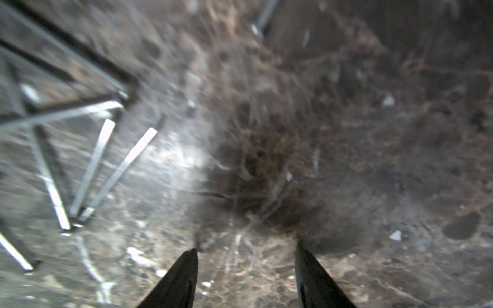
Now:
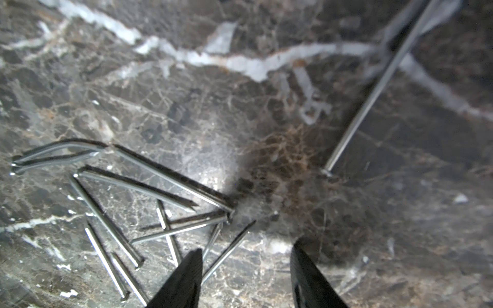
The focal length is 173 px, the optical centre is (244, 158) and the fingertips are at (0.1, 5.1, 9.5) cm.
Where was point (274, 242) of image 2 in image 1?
[189, 151]
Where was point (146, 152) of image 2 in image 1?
out of view
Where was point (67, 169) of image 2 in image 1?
out of view
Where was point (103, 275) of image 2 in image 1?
out of view
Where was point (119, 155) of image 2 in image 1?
out of view
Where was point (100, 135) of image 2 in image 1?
out of view
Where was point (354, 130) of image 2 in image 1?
out of view
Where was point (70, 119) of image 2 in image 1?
out of view
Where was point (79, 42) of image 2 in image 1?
out of view
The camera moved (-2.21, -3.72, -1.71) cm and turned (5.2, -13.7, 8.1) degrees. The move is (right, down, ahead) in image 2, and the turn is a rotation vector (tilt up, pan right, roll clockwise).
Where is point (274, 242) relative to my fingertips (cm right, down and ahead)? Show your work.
Match in image 1: (189, 151)
Lens distortion: small, but non-square pixels can throw off triangulation
Estimated depth ≈ 9.6 cm
Right of the camera ≈ 1.7 cm
Down from the camera ≈ 4.4 cm
From the fingertips = (right, down, depth) − fingertips = (1.7, 4.4, 9.6) − (0.1, 5.1, 9.5) = (1.6, -0.7, 0.1) cm
Would closing now pinch that exact spot? yes
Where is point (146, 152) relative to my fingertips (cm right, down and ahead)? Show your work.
Match in image 1: out of view, so can't triangulate
Estimated depth ≈ 9.2 cm
Right of the camera = (x − centre x) × depth ÷ focal length = (146 − 244) × 9.2 ÷ 173 = -5.2 cm
Down from the camera = (y − centre y) × depth ÷ focal length = (152 − 158) × 9.2 ÷ 173 = -0.3 cm
From the fingertips = (right, down, depth) − fingertips = (-5.2, -0.3, 9.2) − (0.1, 5.1, 9.5) = (-5.3, -5.4, -0.3) cm
Would closing now pinch that exact spot? no
